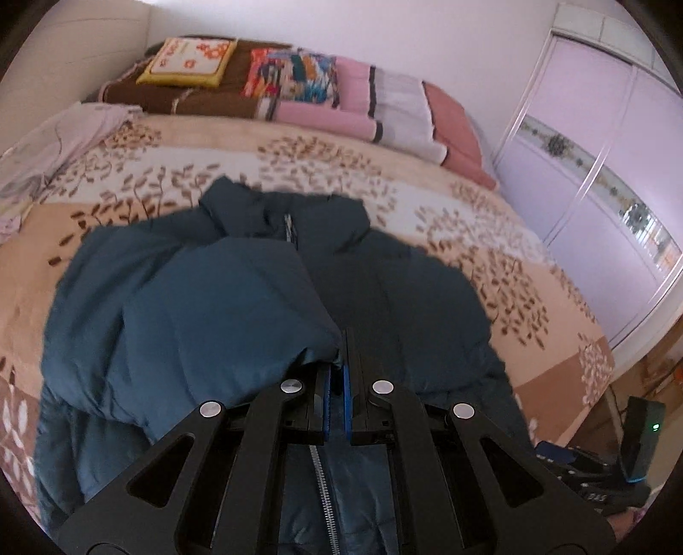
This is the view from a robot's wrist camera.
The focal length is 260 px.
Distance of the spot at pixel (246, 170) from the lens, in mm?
About 472 mm
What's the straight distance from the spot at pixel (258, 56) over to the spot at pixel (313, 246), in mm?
About 1010 mm
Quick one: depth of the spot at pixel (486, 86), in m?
About 1.257 m
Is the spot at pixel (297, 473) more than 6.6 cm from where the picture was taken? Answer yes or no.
Yes
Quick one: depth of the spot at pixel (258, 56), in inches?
About 30.1 in
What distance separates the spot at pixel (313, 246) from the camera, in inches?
About 13.4 in
